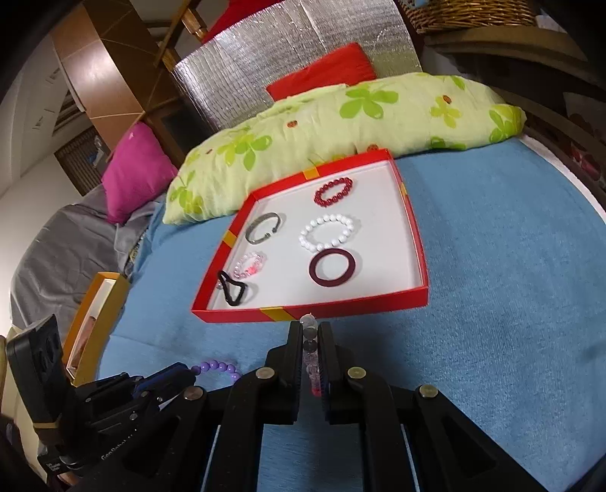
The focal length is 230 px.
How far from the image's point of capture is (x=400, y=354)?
6.43 inches

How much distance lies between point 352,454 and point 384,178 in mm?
337

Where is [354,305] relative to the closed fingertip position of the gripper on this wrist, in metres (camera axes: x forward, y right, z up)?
(0.059, 0.038, 0.005)

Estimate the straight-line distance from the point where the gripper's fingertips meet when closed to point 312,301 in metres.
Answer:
0.10

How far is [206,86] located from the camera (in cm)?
73.4

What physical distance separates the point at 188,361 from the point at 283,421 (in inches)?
9.72

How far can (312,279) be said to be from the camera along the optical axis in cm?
24.5

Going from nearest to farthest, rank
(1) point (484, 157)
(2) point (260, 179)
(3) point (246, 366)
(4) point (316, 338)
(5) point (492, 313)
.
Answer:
1. (4) point (316, 338)
2. (5) point (492, 313)
3. (3) point (246, 366)
4. (1) point (484, 157)
5. (2) point (260, 179)

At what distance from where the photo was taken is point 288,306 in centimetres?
20.5

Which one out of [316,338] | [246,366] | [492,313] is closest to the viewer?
[316,338]

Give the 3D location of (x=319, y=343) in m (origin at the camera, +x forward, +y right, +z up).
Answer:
(0.107, 0.006, -0.037)

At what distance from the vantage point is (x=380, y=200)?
287mm

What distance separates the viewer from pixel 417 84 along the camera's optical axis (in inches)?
10.82

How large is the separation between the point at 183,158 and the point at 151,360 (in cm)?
90.1

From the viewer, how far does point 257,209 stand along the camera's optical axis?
0.42m

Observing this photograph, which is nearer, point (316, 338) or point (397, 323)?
point (316, 338)

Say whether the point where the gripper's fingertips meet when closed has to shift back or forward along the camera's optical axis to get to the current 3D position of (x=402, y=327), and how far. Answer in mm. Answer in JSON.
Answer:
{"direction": "forward", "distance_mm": 48}

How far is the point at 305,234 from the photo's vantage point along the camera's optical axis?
29.5cm

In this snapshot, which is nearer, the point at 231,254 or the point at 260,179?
the point at 231,254

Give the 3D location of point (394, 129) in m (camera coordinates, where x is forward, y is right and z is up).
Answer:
(0.298, 0.136, 0.214)

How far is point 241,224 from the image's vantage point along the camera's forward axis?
1.269 feet

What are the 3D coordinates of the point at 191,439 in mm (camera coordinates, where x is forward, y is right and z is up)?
(45, -32, -48)

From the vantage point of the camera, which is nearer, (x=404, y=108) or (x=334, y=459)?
(x=334, y=459)

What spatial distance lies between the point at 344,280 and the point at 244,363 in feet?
0.43

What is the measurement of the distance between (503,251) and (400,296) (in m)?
0.13

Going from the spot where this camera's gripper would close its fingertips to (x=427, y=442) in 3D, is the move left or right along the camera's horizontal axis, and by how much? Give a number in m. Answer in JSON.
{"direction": "right", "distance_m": 0.033}

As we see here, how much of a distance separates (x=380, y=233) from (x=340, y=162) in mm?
173
